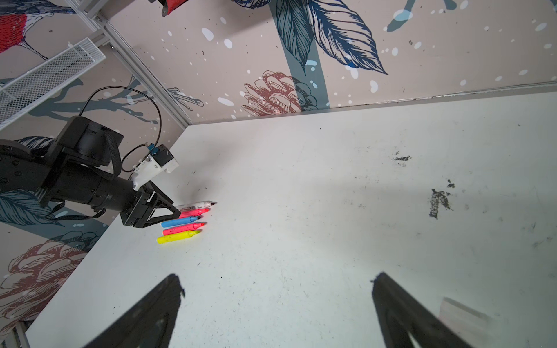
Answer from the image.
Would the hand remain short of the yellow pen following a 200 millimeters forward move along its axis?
yep
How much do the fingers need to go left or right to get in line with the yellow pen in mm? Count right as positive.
-208
